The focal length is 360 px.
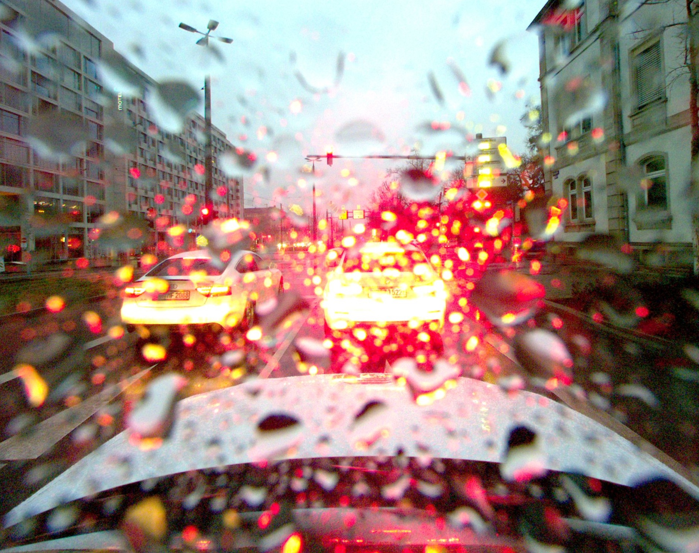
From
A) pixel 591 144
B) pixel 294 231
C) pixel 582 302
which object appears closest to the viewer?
pixel 582 302

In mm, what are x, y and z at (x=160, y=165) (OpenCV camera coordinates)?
(-36504, -21252, 68559)

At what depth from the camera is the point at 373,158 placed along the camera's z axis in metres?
4.87

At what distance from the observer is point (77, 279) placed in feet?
56.0

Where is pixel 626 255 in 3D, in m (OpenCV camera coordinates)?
(9.99, -0.77, 12.86)

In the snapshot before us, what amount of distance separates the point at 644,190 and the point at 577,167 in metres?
3.58

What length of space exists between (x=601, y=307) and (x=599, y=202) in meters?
9.48

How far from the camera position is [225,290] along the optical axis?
17.7 feet

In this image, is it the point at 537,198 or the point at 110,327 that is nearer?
the point at 110,327

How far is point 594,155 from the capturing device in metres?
14.0

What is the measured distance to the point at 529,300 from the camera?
860cm

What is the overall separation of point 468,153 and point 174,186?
72543 millimetres

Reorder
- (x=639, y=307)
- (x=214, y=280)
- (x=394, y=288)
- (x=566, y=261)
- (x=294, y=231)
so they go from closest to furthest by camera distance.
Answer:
(x=394, y=288) → (x=214, y=280) → (x=639, y=307) → (x=566, y=261) → (x=294, y=231)

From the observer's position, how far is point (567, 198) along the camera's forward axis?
1631cm

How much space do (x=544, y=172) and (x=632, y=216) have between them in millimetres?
3668

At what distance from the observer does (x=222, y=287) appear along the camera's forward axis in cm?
543

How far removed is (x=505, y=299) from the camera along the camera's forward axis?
9.00m

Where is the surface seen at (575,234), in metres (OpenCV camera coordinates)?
(10.09, -1.89, 15.87)

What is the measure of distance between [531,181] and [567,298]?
8.59 metres

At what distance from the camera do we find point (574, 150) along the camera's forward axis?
49.9 ft

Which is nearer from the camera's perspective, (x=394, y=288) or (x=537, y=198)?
(x=394, y=288)

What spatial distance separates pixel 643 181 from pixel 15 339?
1711 centimetres

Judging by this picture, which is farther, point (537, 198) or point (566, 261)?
point (566, 261)
